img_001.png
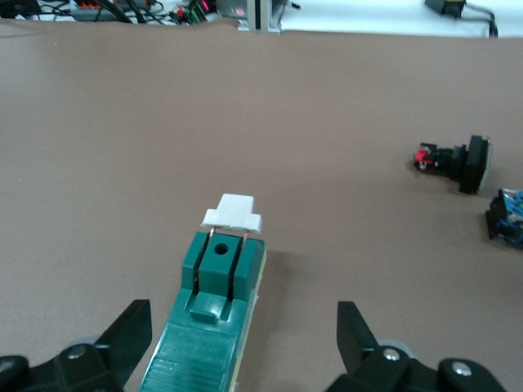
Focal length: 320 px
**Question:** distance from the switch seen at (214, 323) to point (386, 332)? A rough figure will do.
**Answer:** 11 cm

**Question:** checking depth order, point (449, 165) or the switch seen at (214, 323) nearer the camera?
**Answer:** the switch seen at (214, 323)

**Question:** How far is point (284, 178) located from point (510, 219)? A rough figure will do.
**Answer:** 19 cm

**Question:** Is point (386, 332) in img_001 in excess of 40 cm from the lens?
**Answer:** no

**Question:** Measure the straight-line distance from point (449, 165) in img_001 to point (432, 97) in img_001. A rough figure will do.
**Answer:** 17 cm

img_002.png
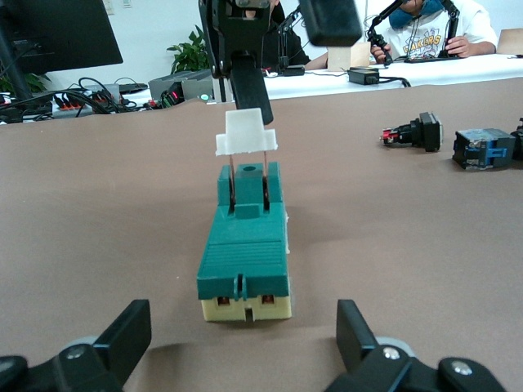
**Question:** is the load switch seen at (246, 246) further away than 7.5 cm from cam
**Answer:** yes

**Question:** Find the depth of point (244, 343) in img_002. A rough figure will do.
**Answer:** 15 cm

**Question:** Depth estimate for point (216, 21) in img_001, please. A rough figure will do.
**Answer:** 64 cm

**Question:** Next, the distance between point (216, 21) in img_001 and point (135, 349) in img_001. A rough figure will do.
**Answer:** 67 cm

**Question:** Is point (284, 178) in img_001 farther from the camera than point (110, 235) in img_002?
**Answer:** yes

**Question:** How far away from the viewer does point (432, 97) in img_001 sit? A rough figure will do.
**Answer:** 42 cm

